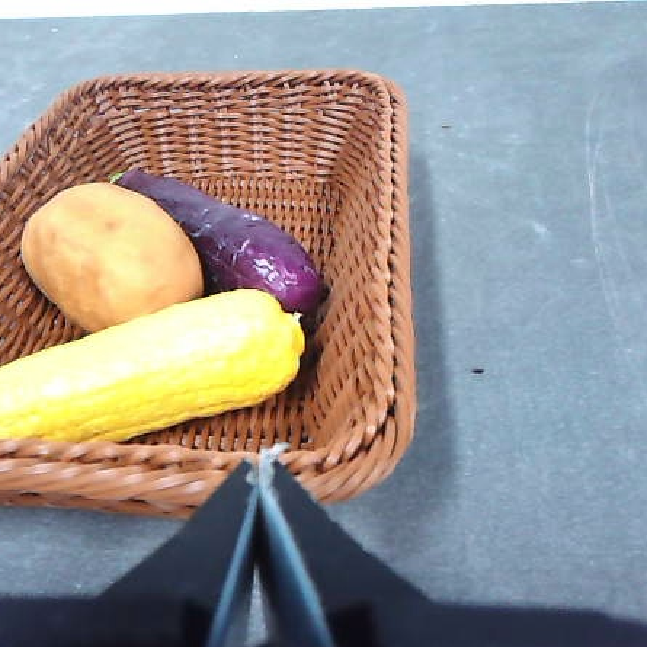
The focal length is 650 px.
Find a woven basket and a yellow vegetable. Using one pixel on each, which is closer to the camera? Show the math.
Woven basket: at (300, 146), depth: about 38.2 cm
Yellow vegetable: at (213, 355), depth: about 22.7 cm
Depths: 22.7 < 38.2
Closer to the camera: yellow vegetable
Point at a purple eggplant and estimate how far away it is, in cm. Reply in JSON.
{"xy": [244, 250], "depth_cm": 26.8}
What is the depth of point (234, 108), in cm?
37.9
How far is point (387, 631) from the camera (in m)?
0.06
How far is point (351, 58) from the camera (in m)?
0.56
